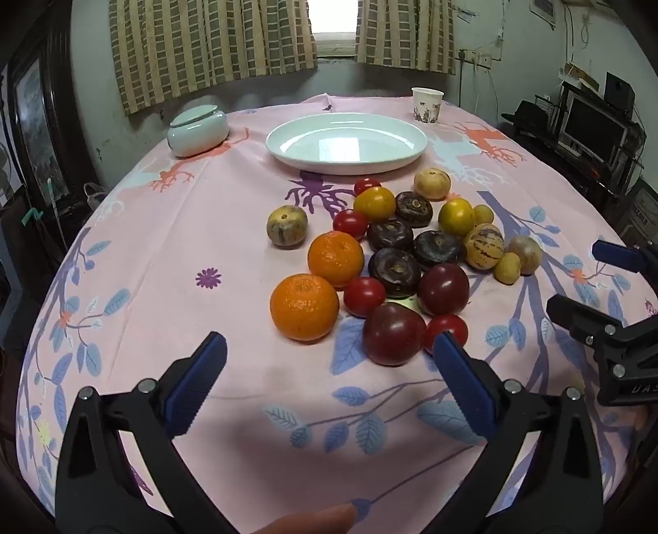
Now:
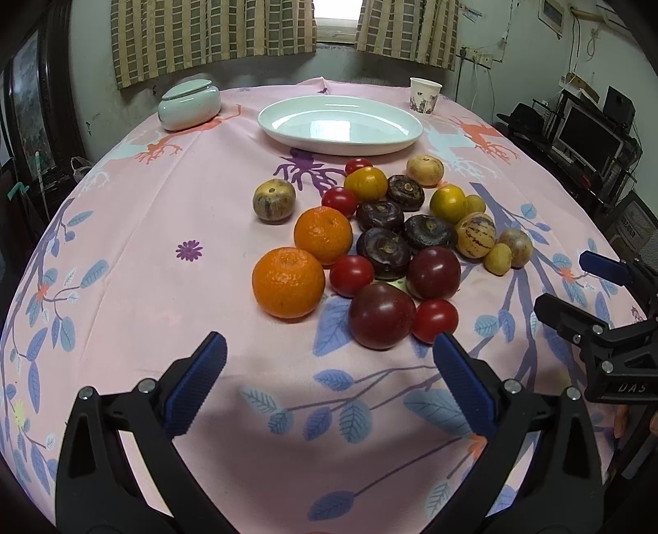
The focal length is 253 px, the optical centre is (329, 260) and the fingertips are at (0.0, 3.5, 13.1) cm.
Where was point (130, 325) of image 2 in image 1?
[155, 350]
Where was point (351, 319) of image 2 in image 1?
[365, 338]
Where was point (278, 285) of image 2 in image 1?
[294, 311]
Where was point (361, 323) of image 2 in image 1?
[374, 342]
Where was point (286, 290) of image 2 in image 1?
[302, 316]
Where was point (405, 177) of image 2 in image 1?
[413, 193]
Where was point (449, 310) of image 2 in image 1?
[459, 325]
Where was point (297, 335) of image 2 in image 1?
[314, 356]
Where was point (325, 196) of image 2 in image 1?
[336, 219]
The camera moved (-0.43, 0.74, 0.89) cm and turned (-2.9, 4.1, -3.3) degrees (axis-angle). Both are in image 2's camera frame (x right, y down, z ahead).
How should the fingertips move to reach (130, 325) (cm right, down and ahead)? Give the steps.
Same point in image 1: (155, 350)
Lens distortion: too large to triangulate
Depth: about 14.3 cm
Right of the camera: about -15.0 cm
Down from the camera: about 4.9 cm
Offset = (right, down, depth) - fingertips = (-15.0, 4.9, 14.3) - (0.0, 3.5, 13.1) = (-15.0, 1.4, 1.2) cm
Is that point where the fingertips would close? no
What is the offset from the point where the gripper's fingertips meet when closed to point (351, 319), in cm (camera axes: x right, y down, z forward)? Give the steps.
Same point in image 1: (365, 338)
Lens distortion: too large to triangulate
Depth: about 14.2 cm
Right of the camera = (x - centre x) * depth / focal length = (351 - 329) * 14.2 / 253 = 1.2 cm
Down from the camera = (y - centre y) * depth / focal length = (319 - 260) * 14.2 / 253 = 3.3 cm
Offset = (right, down, depth) - fingertips = (1.2, 3.3, 14.2) - (0.0, 3.5, 13.1) = (1.2, -0.2, 1.1) cm
Is that point where the fingertips would close? maybe
